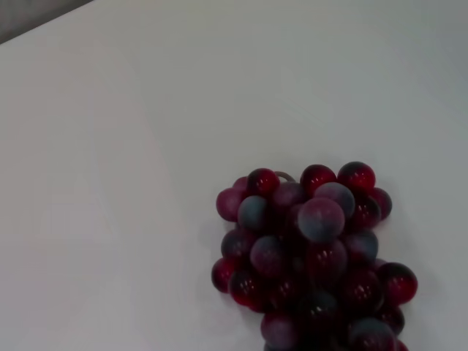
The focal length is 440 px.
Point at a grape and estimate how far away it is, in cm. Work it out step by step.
Position in the image: (320, 217)
Opposite edges: (298, 220), (344, 220)
Apparent size = 344 - 298 = 46 px
Real size ≈ 1.9 cm
Depth = focal length · real size / apparent size = 440 · 1.9 / 46 = 18.2 cm
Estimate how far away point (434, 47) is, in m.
0.30
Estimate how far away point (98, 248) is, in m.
0.28
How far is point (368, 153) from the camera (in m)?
0.27
